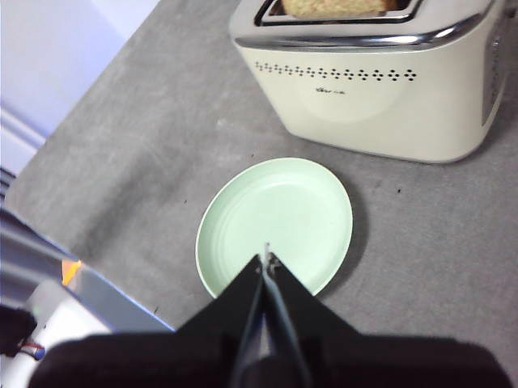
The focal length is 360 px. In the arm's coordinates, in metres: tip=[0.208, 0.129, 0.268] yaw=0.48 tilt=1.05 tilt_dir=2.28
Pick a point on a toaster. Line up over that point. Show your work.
Toaster: at (403, 82)
Where the gripper would land: (371, 383)
Error right in the picture ~ 0.081 m
Error up in the picture ~ 0.199 m
Picture right, in the arm's axes = (cos(yaw), sin(yaw)) = (cos(0.48), sin(0.48)) = (0.887, 0.462)
Picture up, in the arm's axes = (-sin(yaw), cos(yaw)) = (-0.462, 0.887)
Move = error right * picture right + error up * picture up = 0.081 * (0.887, 0.462) + 0.199 * (-0.462, 0.887) = (-0.020, 0.214) m
Target = tip + move = (0.208, 0.129) + (-0.020, 0.214) = (0.188, 0.343) m
Distance to move = sqrt((-0.020)**2 + 0.214**2) = 0.215 m
Already lined up (within 0.02 m)? 0.215 >= 0.02, so no
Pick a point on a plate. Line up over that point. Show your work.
Plate: at (288, 204)
Where the gripper would land: (371, 383)
Error right in the picture ~ -0.066 m
Error up in the picture ~ 0.201 m
Picture right, in the arm's axes = (cos(yaw), sin(yaw)) = (cos(0.48), sin(0.48)) = (0.887, 0.462)
Picture up, in the arm's axes = (-sin(yaw), cos(yaw)) = (-0.462, 0.887)
Move = error right * picture right + error up * picture up = -0.066 * (0.887, 0.462) + 0.201 * (-0.462, 0.887) = (-0.151, 0.148) m
Target = tip + move = (0.208, 0.129) + (-0.151, 0.148) = (0.057, 0.277) m
Distance to move = sqrt((-0.151)**2 + 0.148**2) = 0.211 m
Already lined up (within 0.02 m)? 0.211 >= 0.02, so no
